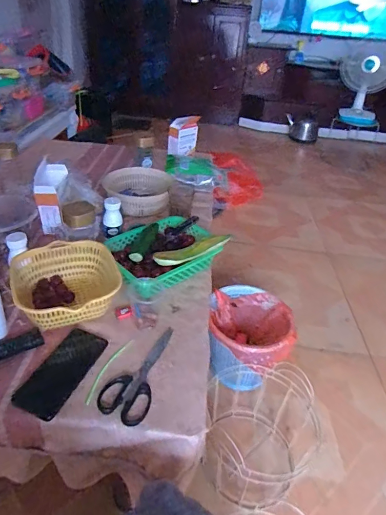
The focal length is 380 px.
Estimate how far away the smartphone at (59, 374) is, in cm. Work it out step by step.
Edge pixels: (90, 332), (29, 413)
Physical size parallel to the image plane ~ 17.0 cm
Size in the image = sqrt((90 - 29)**2 + (413 - 332)**2) = 101 px
Distance = focal length * physical size / size in the image = 380 * 17.0 / 101 = 64.0 cm
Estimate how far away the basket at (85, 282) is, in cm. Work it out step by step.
Edge pixels: (9, 282), (122, 282)
Physical size parallel to the image plane ~ 22.6 cm
Size in the image = 122 - 9 = 113 px
Distance = focal length * physical size / size in the image = 380 * 22.6 / 113 = 76.0 cm
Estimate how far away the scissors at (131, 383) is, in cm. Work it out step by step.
Edge pixels: (171, 327), (122, 423)
Physical size parallel to the image plane ~ 18.3 cm
Size in the image = sqrt((171 - 122)**2 + (423 - 327)**2) = 108 px
Distance = focal length * physical size / size in the image = 380 * 18.3 / 108 = 64.4 cm
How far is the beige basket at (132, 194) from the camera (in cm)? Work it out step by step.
Edge pixels: (101, 185), (170, 185)
Physical size parallel to the image plane ~ 20.6 cm
Size in the image = 170 - 101 = 69 px
Distance = focal length * physical size / size in the image = 380 * 20.6 / 69 = 113.4 cm
